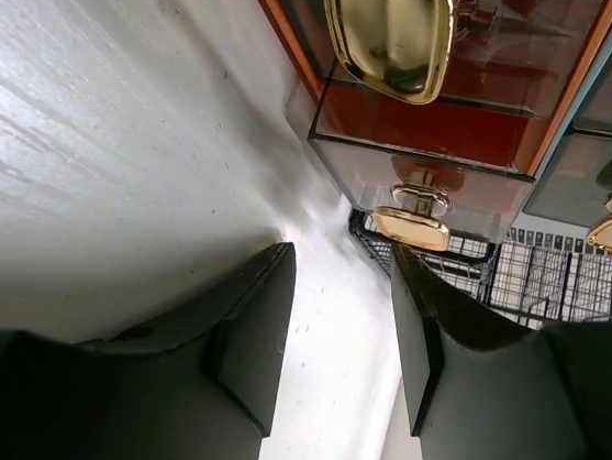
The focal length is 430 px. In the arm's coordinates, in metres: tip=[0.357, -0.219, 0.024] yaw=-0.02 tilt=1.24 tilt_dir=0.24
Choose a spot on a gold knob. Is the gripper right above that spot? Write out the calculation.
Gold knob: pixel (409, 228)
Going straight down, the gripper lands at: (290, 239)
Offset right in the image ~ 0.015 m
Offset up in the image ~ 0.004 m
Image right, in the arm's axes = (cos(yaw), sin(yaw)) = (cos(-0.02), sin(-0.02)) = (1.000, -0.020)
Image up, in the arm's axes = (-sin(yaw), cos(yaw)) = (0.020, 1.000)
Move = offset right * image right + offset up * image up = 0.015 * (1.000, -0.020) + 0.004 * (0.020, 1.000) = (0.015, 0.004) m
Goal = tip + move = (0.357, -0.219) + (0.015, 0.004) = (0.372, -0.215) m
Distance to move = sqrt(0.015**2 + 0.004**2) = 0.016 m
Lined up (within 0.02 m)? 0.016 < 0.02, so yes
